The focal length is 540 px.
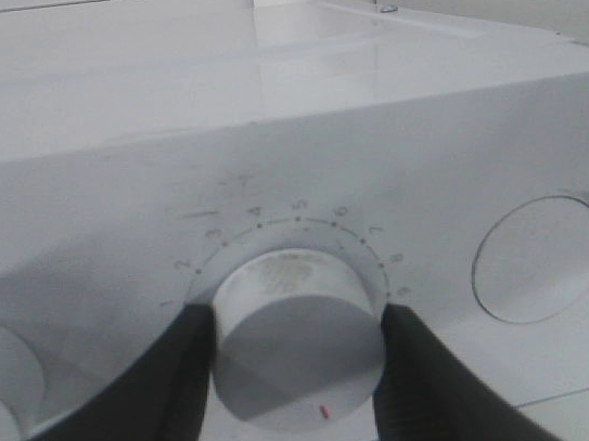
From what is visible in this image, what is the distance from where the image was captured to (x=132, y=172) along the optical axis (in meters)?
0.104

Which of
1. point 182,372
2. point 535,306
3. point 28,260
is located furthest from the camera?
point 535,306

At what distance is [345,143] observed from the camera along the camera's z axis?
0.356 feet

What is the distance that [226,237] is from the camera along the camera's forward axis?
11.1 cm

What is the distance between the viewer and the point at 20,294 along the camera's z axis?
0.111 metres

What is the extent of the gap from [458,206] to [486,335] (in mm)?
37

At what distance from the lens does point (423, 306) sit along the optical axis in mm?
127

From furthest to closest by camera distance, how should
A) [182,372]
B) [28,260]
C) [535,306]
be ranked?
1. [535,306]
2. [28,260]
3. [182,372]

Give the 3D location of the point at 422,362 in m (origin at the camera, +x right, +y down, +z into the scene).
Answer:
(0.022, 0.024, 0.094)

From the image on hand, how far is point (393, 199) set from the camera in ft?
0.378

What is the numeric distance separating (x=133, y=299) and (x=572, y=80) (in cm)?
10.1

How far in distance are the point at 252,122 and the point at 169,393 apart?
0.051 meters

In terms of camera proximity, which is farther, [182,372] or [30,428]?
[30,428]

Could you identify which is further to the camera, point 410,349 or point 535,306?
point 535,306

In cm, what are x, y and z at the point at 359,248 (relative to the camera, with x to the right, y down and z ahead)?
(1.4, 0.6, 11.7)

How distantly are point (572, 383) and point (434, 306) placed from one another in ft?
0.170

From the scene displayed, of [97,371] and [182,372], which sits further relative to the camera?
[97,371]

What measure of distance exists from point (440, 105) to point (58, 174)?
0.076 metres

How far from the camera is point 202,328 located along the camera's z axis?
0.103 m

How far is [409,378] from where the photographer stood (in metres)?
0.092

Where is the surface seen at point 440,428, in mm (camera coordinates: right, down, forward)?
(20, 29, 77)

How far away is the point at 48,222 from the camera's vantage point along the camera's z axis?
106mm

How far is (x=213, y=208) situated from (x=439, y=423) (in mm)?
57
